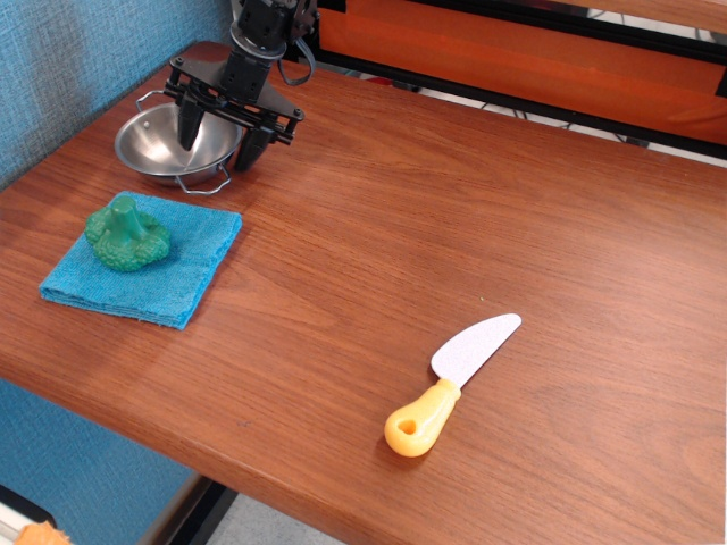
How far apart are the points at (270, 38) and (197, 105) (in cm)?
8.1
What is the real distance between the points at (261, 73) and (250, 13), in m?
0.04
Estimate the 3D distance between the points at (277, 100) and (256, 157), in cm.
4.8
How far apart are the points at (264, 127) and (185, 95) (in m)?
0.06
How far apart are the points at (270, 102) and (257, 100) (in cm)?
1.1
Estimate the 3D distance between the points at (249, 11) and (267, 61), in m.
0.03
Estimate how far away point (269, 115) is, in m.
0.52
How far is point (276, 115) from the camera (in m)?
0.53
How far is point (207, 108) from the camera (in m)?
0.52
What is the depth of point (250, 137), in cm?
52.4
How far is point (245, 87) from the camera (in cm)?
49.6
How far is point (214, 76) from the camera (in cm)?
50.3
